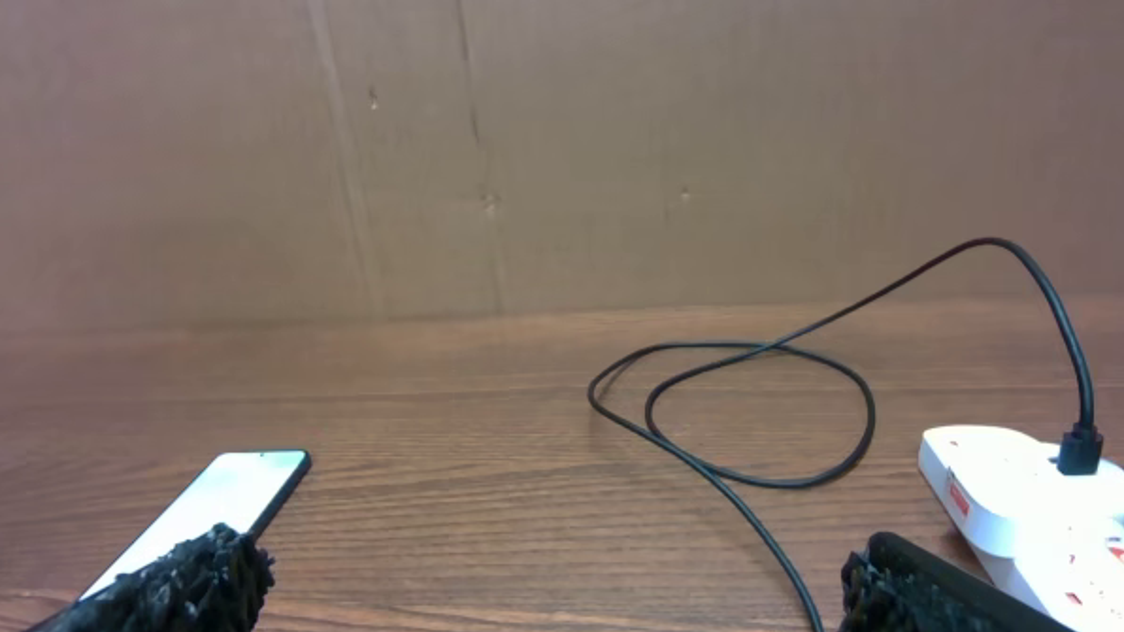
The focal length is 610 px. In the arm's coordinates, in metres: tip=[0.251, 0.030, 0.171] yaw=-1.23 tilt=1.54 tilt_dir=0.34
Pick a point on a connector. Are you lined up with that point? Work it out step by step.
Connector: pixel (1083, 440)
Spot straight below the gripper: below the image
Offset right in the image ~ 0.217 m
Offset up in the image ~ 0.148 m
Image right, in the arm's axes = (cos(yaw), sin(yaw)) = (cos(-1.23), sin(-1.23)) = (0.334, -0.942)
Image up, in the arm's axes = (-sin(yaw), cos(yaw)) = (0.942, 0.334)
Move = offset right * image right + offset up * image up = 0.217 * (0.334, -0.942) + 0.148 * (0.942, 0.334) = (0.212, -0.155) m
Goal = tip + move = (0.251, 0.030) + (0.212, -0.155) = (0.463, -0.125) m
Length of the move = sqrt(0.212**2 + (-0.155)**2) = 0.263 m
Lined up (within 0.02 m)? 0.263 >= 0.02, so no
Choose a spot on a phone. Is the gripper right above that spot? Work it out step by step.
Phone: pixel (236, 493)
Spot straight below the gripper: below the image
Offset right in the image ~ -0.239 m
Offset up in the image ~ 0.247 m
Image right, in the arm's axes = (cos(yaw), sin(yaw)) = (cos(-1.23), sin(-1.23)) = (0.334, -0.942)
Image up, in the arm's axes = (-sin(yaw), cos(yaw)) = (0.942, 0.334)
Move = offset right * image right + offset up * image up = -0.239 * (0.334, -0.942) + 0.247 * (0.942, 0.334) = (0.153, 0.308) m
Goal = tip + move = (0.251, 0.030) + (0.153, 0.308) = (0.404, 0.338) m
Length of the move = sqrt(0.153**2 + 0.308**2) = 0.344 m
Lined up (within 0.02 m)? 0.344 >= 0.02, so no
